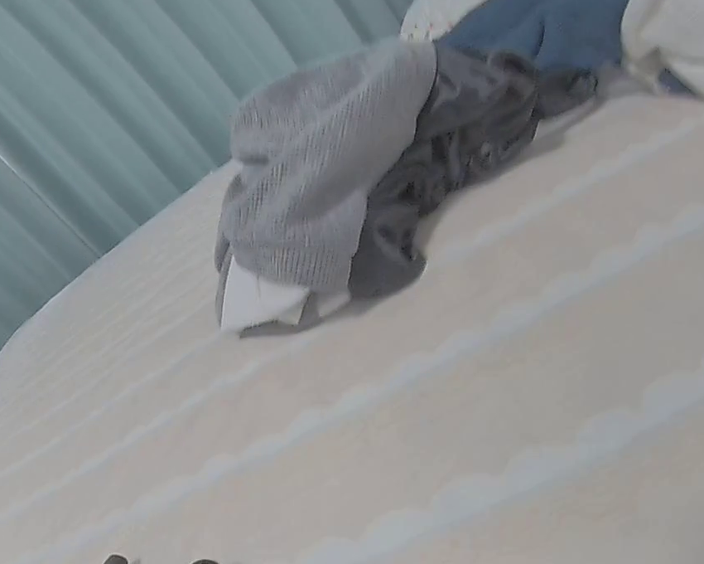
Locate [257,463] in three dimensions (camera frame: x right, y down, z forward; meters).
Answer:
(-0.046, 0.091, 0.203)

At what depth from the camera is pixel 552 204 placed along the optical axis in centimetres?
27.5

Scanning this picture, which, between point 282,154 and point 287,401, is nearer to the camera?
point 287,401

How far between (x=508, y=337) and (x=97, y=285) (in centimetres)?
93.9

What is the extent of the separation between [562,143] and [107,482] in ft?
1.376

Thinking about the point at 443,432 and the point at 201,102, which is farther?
the point at 201,102

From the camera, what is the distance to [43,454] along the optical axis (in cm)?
33.5

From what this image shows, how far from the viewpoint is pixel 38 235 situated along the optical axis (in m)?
1.429

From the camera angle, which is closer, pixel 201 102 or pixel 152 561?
pixel 152 561

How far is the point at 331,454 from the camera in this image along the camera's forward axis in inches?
7.43

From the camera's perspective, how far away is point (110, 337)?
0.507m

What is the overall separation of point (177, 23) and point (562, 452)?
4.967ft

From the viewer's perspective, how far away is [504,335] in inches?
8.08

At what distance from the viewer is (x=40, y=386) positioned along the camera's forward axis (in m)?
0.525

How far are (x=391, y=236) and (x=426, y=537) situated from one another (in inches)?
7.23

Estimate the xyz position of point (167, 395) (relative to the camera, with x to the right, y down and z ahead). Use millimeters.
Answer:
(-141, 84, 304)

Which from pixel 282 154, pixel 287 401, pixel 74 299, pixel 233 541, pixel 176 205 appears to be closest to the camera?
pixel 233 541

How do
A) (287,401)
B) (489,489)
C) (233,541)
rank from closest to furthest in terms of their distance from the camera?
(489,489)
(233,541)
(287,401)

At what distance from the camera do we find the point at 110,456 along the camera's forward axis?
10.70 inches

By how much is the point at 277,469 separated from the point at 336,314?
116mm

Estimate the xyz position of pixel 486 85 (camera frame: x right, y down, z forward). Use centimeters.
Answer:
(9.2, -13.0, 29.4)

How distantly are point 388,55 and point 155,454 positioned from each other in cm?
31.0

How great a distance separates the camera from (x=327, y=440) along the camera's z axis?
197mm
